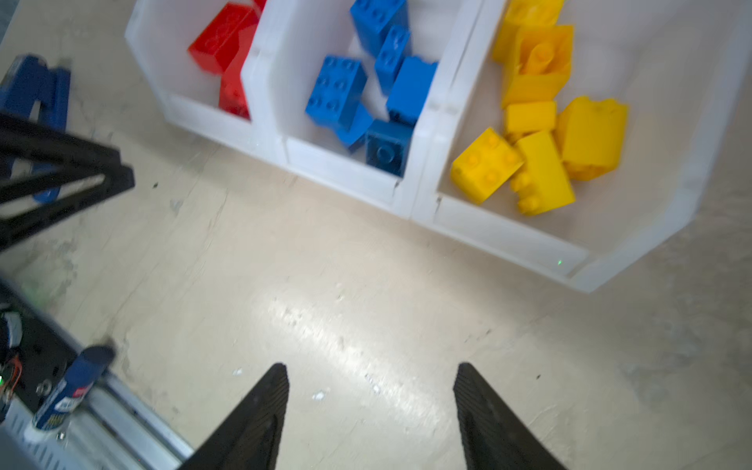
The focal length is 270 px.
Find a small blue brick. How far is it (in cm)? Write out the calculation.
Location: (340, 82)
Edges: (315, 84), (359, 100)
Size in the image = sqrt((359 - 315)^2 + (100 - 84)^2) = 47 px
True size ≈ 3.5 cm
Distance = focal length * true size / size in the image = 270 * 3.5 / 47 = 20.1 cm
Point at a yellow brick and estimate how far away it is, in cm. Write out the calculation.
Location: (541, 187)
Edges: (522, 137), (549, 209)
Size in the image = sqrt((549 - 522)^2 + (209 - 137)^2) = 77 px
True size ≈ 4.8 cm
Distance = focal length * true size / size in the image = 270 * 4.8 / 77 = 16.8 cm
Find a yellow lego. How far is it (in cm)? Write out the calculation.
Location: (489, 162)
Edges: (467, 149), (502, 184)
Size in the image = sqrt((502 - 467)^2 + (184 - 149)^2) = 49 px
True size ≈ 3.1 cm
Distance = focal length * true size / size in the image = 270 * 3.1 / 49 = 17.1 cm
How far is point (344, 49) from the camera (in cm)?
23.5
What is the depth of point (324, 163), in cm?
19.7
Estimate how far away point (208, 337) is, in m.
0.25
